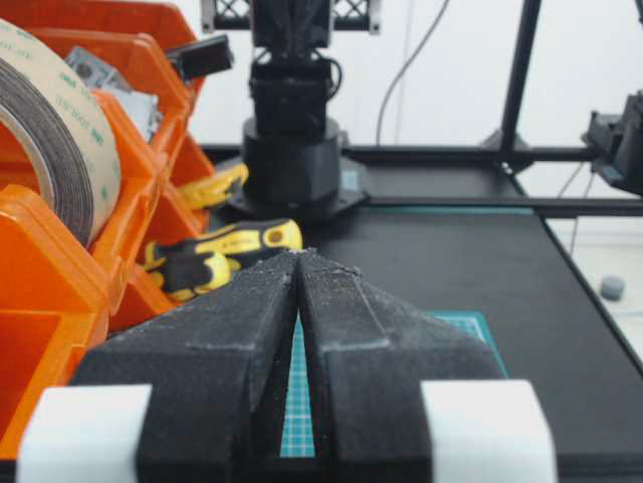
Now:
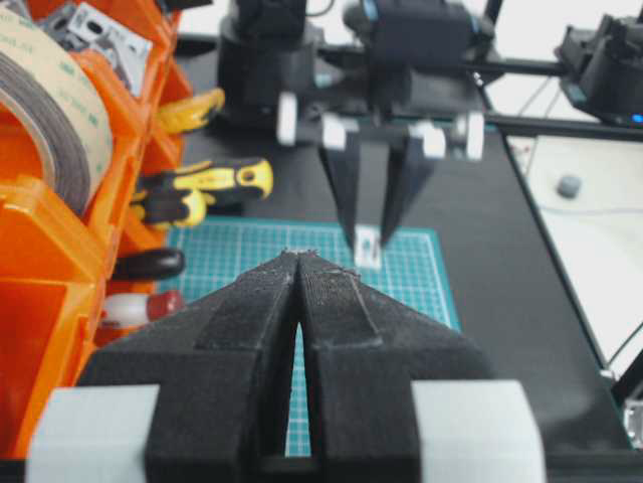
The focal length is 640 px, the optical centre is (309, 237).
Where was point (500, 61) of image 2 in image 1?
[528, 150]
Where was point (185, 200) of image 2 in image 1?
[207, 262]
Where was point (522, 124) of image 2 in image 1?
[561, 205]
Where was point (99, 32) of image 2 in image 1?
[113, 84]
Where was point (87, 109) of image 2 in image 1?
[90, 124]
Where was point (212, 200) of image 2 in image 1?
[237, 266]
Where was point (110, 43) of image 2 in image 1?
[123, 92]
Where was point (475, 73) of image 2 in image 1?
[504, 163]
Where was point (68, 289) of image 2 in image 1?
[63, 319]
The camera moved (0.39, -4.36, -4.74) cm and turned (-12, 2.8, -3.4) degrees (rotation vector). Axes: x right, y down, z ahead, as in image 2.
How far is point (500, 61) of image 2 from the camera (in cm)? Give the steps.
Same point in image 1: (528, 150)
Lens distortion: small
Without the rotation = (528, 150) rotated by (12, -2.8, 3.4) degrees = (512, 23)
Shift in y = 23 - 61 = -38 px
Pixels from centre = 23 - 237 = -214 px
Depth = (focal length × move down - pixels from centre × move ahead) / shift = (640 × (-4.36) - (-214) × (-4.74)) / (-38) = (-2790.4 - 1014.36) / (-38) = -3804.76 / (-38) = 100.1 cm
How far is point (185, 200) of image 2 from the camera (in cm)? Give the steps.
Same point in image 1: (207, 262)
Lens distortion: small
Without the rotation = (207, 262) rotated by (12, -2.8, 3.4) degrees = (175, 119)
Shift in y = 119 - 200 = -81 px
Pixels from centre = 119 - 237 = -118 px
Depth = (focal length × move down - pixels from centre × move ahead) / shift = (640 × (-4.36) - (-118) × (-4.74)) / (-81) = (-2790.4 - 559.32) / (-81) = -3349.72 / (-81) = 41.4 cm
